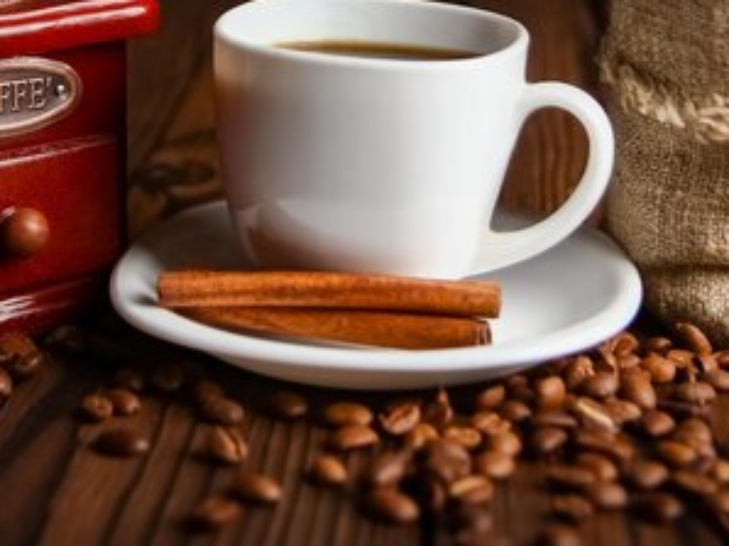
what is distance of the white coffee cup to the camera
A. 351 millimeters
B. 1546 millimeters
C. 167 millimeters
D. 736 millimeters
D. 736 millimeters
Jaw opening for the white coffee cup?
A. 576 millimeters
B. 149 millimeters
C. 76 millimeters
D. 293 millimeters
C. 76 millimeters
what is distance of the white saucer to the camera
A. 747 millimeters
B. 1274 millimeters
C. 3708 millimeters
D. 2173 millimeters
A. 747 millimeters
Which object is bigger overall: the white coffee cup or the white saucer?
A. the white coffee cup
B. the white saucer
B. the white saucer
